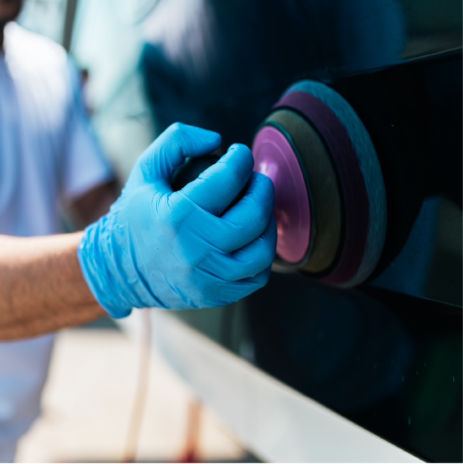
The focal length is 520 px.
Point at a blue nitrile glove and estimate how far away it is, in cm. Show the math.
Position in the image: (182, 230)
Edges: (92, 291), (265, 176)
Apparent span = sqrt((265 - 92)^2 + (291 - 176)^2) = 208 px
True span ≈ 15.2 cm
Distance = focal length * true span / apparent span = 520 * 15.2 / 208 = 38.0 cm
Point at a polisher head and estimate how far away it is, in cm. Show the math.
Position in the image: (325, 185)
Edges: (299, 82), (349, 286)
Apparent span = sqrt((349 - 299)^2 + (286 - 82)^2) = 210 px
True span ≈ 15.6 cm
Distance = focal length * true span / apparent span = 520 * 15.6 / 210 = 38.6 cm
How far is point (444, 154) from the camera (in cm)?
33.6
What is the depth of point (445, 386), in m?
0.358
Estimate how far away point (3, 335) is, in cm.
49.8
